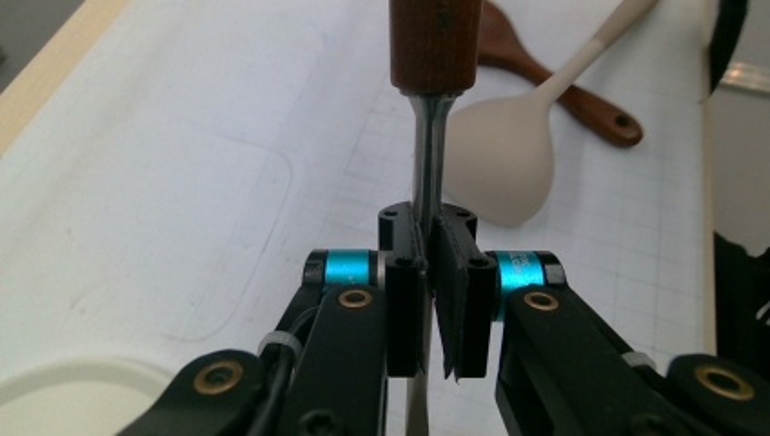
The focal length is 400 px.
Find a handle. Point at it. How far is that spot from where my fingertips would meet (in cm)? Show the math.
Where the fingertips would meet: at (418, 243), depth ≈ 11.4 cm
Handle: at (436, 46), depth ≈ 8.1 cm
Ahead = object depth - fingertip depth = 8.1 - 11.4 = -3.3 cm
Right of the fingertips ≈ 0.1 cm
Down from the fingertips ≈ -4.3 cm
Total distance = √(ahead² + right² + down²) = √((-3.3)² + 0.1² + (-4.3)²) = 5.4 cm
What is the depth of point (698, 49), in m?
0.32
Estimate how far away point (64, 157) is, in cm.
30.1
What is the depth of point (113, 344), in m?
0.24
